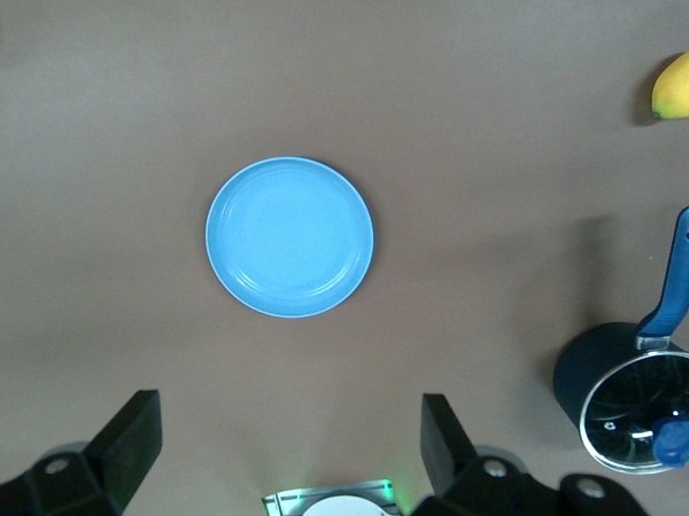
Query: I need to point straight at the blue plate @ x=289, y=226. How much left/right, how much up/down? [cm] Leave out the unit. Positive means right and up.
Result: [-2.7, +3.5]
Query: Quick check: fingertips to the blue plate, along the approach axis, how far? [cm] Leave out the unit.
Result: 38.1
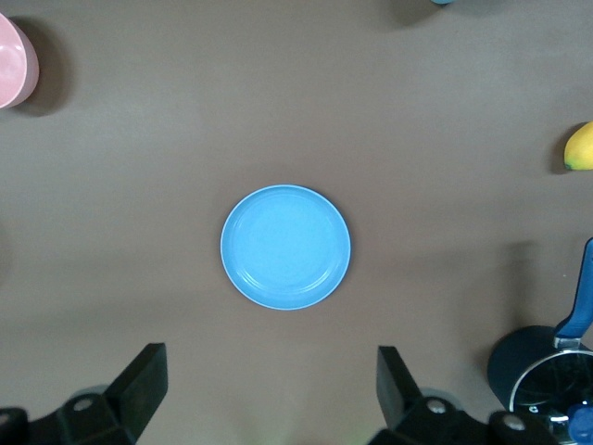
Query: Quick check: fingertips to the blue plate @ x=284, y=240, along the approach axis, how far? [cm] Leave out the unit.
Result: 40.0
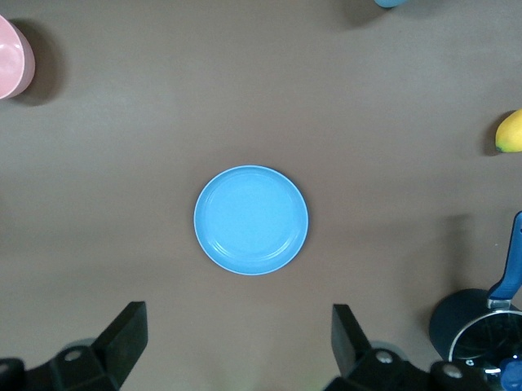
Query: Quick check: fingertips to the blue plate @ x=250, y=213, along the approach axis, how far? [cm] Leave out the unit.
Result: 40.0
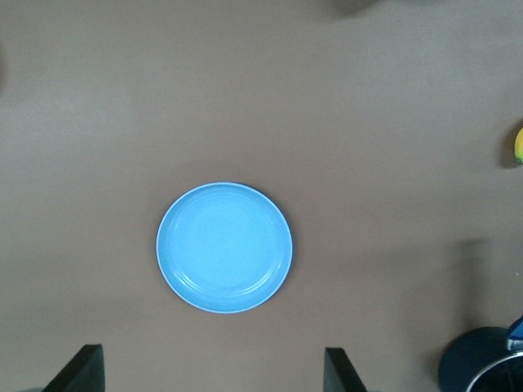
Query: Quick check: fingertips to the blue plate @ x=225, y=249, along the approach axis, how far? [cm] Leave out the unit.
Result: 40.1
